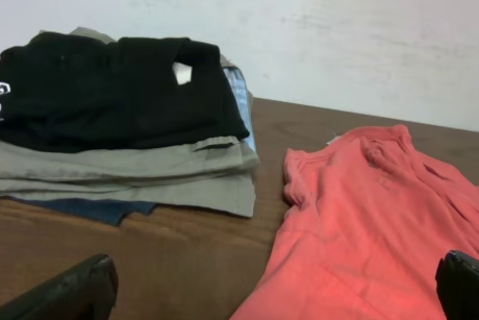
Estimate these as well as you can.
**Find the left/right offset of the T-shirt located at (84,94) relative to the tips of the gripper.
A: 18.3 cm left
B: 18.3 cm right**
A: 18.3 cm left

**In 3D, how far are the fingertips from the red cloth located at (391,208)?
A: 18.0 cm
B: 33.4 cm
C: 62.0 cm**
B: 33.4 cm

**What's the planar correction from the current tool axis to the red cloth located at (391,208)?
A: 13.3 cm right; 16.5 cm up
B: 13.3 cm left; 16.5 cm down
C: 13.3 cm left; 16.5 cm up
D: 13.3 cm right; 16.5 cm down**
D: 13.3 cm right; 16.5 cm down

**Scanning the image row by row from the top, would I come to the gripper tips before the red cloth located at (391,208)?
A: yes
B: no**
B: no

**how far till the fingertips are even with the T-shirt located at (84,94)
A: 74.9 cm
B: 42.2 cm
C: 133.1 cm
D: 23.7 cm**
D: 23.7 cm

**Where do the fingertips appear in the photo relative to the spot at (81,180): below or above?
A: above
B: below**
B: below

